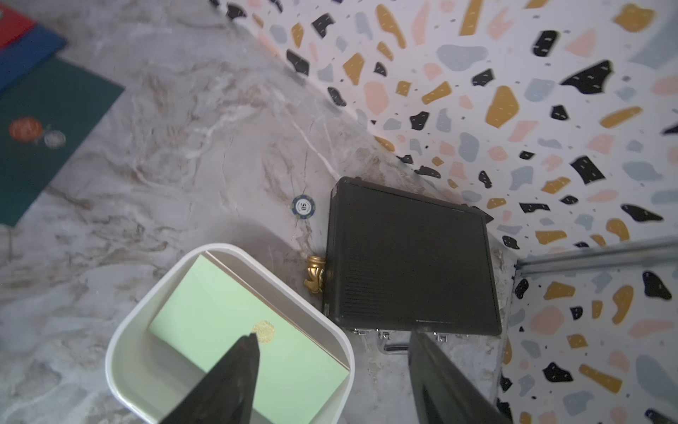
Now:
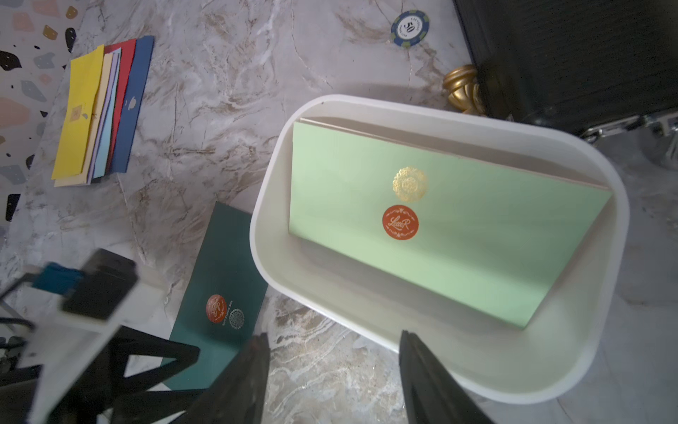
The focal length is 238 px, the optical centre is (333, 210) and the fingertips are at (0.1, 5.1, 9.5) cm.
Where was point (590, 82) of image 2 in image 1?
[361, 308]
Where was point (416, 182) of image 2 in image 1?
[268, 332]
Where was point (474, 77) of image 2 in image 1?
[323, 265]
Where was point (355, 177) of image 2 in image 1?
[228, 310]
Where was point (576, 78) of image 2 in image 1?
[357, 304]
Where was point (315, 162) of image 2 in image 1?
[202, 287]
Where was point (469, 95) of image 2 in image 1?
[317, 275]
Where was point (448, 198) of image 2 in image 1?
[282, 348]
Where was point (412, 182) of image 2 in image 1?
[265, 331]
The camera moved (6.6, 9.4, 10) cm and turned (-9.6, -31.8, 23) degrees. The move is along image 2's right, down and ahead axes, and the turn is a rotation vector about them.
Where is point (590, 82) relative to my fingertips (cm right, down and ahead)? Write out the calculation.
In image 1: (361, 308)
Lens distortion: small, but non-square pixels can throw off triangulation
Depth by eye ~ 15.1 cm
Right of the camera ~ 16.3 cm
Down from the camera ~ -7.6 cm
From the fingertips = (right, down, depth) - fingertips = (16.3, -7.6, 15.1) - (0.1, 5.1, 9.5) = (16.2, -12.7, 5.6) cm
Between the fingers? no
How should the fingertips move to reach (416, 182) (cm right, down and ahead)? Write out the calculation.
In image 1: (268, 332)
Lens distortion: small, but non-square pixels can throw off triangulation
Depth by eye ~ 18.5 cm
Right of the camera ~ 6.4 cm
Down from the camera ~ -2.0 cm
From the fingertips = (right, down, depth) - fingertips = (6.4, -2.0, 18.5) - (0.1, 5.1, 9.5) = (6.3, -7.1, 9.0) cm
Between the fingers? no
